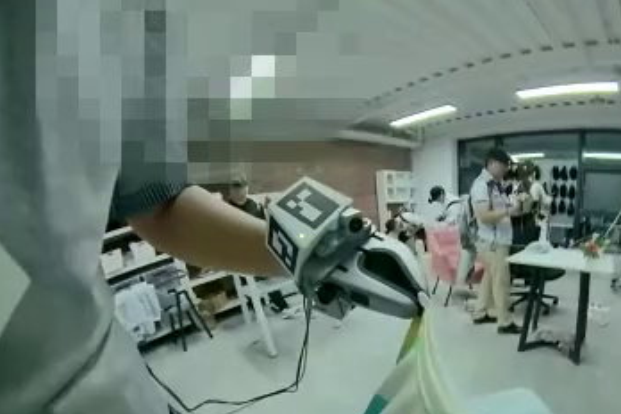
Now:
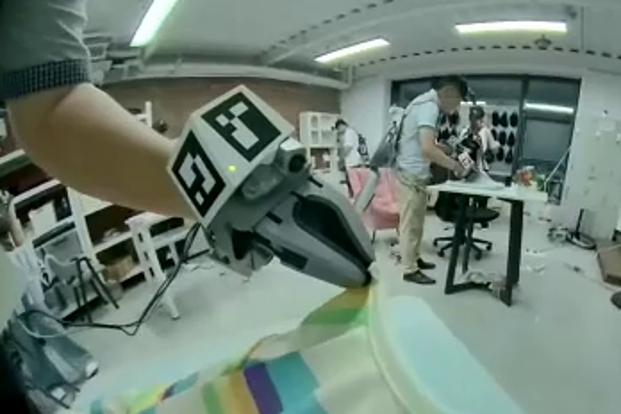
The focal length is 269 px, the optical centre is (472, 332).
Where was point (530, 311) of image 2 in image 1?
[596, 368]
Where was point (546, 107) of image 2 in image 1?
[604, 156]
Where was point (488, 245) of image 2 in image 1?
[554, 299]
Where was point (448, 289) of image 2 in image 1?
[521, 347]
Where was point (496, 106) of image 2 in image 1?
[556, 160]
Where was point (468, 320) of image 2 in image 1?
[540, 377]
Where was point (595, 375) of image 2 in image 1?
out of view
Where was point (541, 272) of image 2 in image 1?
[606, 327]
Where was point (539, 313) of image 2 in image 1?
[604, 369]
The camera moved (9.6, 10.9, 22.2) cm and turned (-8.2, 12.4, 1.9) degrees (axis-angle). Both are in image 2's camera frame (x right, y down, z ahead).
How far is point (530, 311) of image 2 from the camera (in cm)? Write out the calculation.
Same point in image 1: (596, 368)
Lens distortion: too large to triangulate
Estimated depth: about 183.8 cm
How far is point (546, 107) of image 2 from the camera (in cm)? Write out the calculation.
Same point in image 1: (604, 156)
Lens distortion: too large to triangulate
Estimated depth: about 338.3 cm
